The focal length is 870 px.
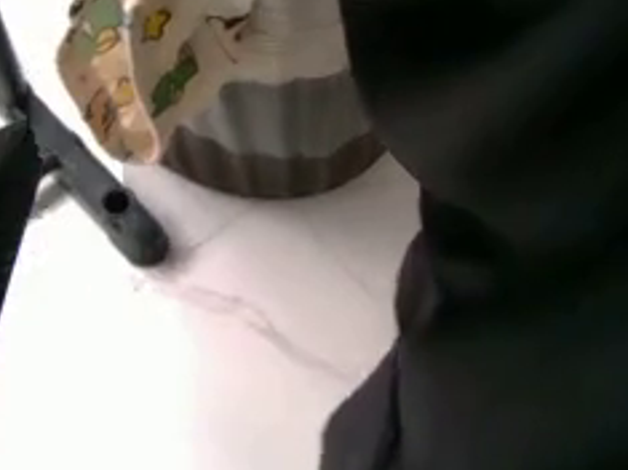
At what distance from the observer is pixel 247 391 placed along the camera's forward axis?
73.8cm

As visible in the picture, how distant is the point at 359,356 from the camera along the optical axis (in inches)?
29.88

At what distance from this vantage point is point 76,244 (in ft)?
2.545

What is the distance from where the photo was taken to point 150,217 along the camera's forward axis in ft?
2.500

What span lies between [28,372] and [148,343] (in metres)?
0.100

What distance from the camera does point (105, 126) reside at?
45.3cm

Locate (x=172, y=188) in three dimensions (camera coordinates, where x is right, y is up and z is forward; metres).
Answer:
(-0.133, 0.044, 0.807)

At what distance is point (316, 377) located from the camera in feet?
2.458

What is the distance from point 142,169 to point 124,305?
0.435ft

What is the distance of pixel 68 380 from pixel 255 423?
0.519 feet

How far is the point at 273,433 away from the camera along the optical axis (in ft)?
2.382

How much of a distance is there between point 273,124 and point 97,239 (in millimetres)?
263

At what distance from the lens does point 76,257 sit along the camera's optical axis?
0.771m

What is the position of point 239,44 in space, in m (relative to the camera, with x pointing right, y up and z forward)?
(-0.038, 0.096, 0.432)

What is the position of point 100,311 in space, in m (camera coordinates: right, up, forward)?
(-0.185, -0.064, 0.752)

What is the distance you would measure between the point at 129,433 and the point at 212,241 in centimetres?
18.2

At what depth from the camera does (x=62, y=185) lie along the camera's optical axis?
79.3 cm
